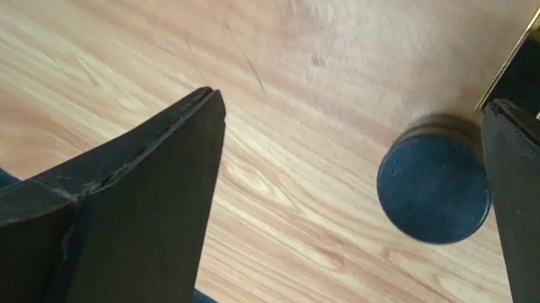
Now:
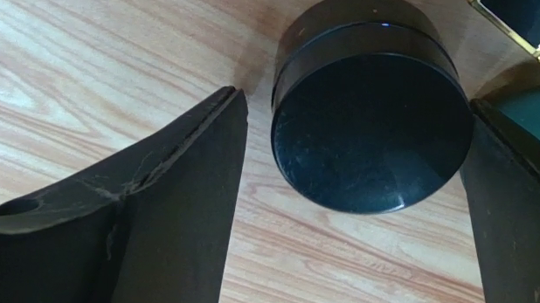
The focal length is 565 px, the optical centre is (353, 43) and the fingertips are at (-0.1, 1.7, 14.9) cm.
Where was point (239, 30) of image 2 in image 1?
[370, 143]
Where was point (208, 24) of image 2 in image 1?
[353, 140]
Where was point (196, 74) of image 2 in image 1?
[348, 170]
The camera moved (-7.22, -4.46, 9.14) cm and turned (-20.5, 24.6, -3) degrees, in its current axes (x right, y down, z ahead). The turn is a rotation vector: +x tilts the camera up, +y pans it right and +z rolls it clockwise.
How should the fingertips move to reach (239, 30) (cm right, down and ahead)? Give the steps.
Match in image 1: (370, 143)
Lens distortion: small
Corrected for the turn = (370, 143) rotated by (20.5, -24.6, 3) degrees = (111, -71)
Shift in x = 111 − 239 = -128 px
Pixels from centre = 111 − 353 = -242 px
Depth = (focal length × move right − pixels from centre × move ahead) ÷ shift = (565 × (-7.22) − (-242) × 9.14) ÷ (-128) = (-4079.3 − (-2211.88)) ÷ (-128) = -1867.42 ÷ (-128) = 14.6 cm
Right of the camera = (x − centre x) × depth ÷ focal length = (239 − 353) × 14.6 ÷ 565 = -2.9 cm
Down from the camera = (y − centre y) × depth ÷ focal length = (30 − 43) × 14.6 ÷ 565 = -0.3 cm
Offset = (right, down, depth) − fingertips = (-2.9, -0.3, 14.6) − (-0.1, 1.7, 14.9) = (-2.8, -2.0, -0.3) cm
Between the fingers? maybe
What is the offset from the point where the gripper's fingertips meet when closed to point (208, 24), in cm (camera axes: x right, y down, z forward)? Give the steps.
Match in image 1: (353, 140)
Lens distortion: small
Corrected for the turn = (353, 140) rotated by (20.5, -24.6, 3) degrees = (91, -75)
Shift in x = 91 − 208 = -117 px
Pixels from centre = 91 − 353 = -262 px
Depth = (focal length × move right − pixels from centre × move ahead) ÷ shift = (565 × (-7.22) − (-262) × 9.14) ÷ (-117) = (-4079.3 − (-2394.68)) ÷ (-117) = -1684.62 ÷ (-117) = 14.4 cm
Right of the camera = (x − centre x) × depth ÷ focal length = (208 − 353) × 14.4 ÷ 565 = -3.7 cm
Down from the camera = (y − centre y) × depth ÷ focal length = (24 − 43) × 14.4 ÷ 565 = -0.5 cm
Offset = (right, down, depth) − fingertips = (-3.7, -0.5, 14.4) − (-0.1, 1.7, 14.9) = (-3.6, -2.2, -0.5) cm
Between the fingers? no
